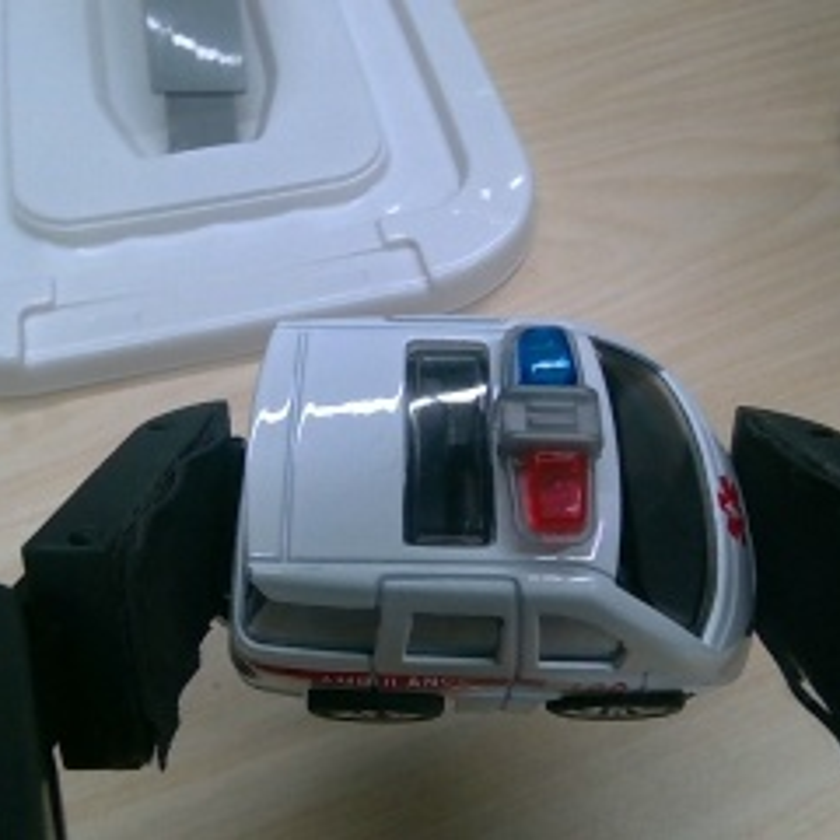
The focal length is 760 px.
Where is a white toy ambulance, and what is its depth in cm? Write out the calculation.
Pixel: (495, 551)
Endpoints: (243, 519), (743, 519)
Span in the image = 743 - 243 = 500 px
Real span ≈ 5.3 cm
Distance from the camera = focal length × real span / span in the image = 760 × 5.3 / 500 = 8.1 cm
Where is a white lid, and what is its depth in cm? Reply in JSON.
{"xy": [78, 257], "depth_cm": 18.6}
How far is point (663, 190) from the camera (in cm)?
21.5
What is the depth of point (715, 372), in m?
0.184
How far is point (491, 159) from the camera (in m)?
0.199
